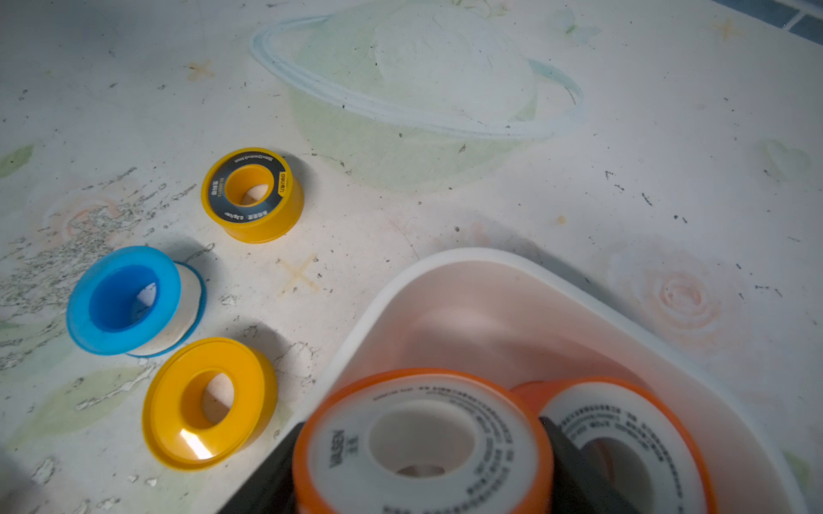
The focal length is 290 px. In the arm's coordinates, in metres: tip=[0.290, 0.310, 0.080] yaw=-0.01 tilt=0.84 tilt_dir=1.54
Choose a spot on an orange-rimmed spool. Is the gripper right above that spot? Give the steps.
Orange-rimmed spool: pixel (499, 445)
Spot straight below the gripper: (413, 414)
Error right in the picture ~ 0.018 m
Error up in the picture ~ 0.000 m
Picture right, in the arm's axes = (cos(yaw), sin(yaw)) = (cos(-0.01), sin(-0.01)) = (1.000, -0.010)
Picture up, in the arm's axes = (-sin(yaw), cos(yaw)) = (0.010, 1.000)
Move = error right * picture right + error up * picture up = 0.018 * (1.000, -0.010) + 0.000 * (0.010, 1.000) = (0.018, 0.000) m
Target = tip + move = (0.290, 0.310) + (0.018, 0.000) = (0.308, 0.310) m
Distance to move = sqrt(0.018**2 + 0.000**2) = 0.018 m
Lined up (within 0.02 m)? 0.018 < 0.02, so yes
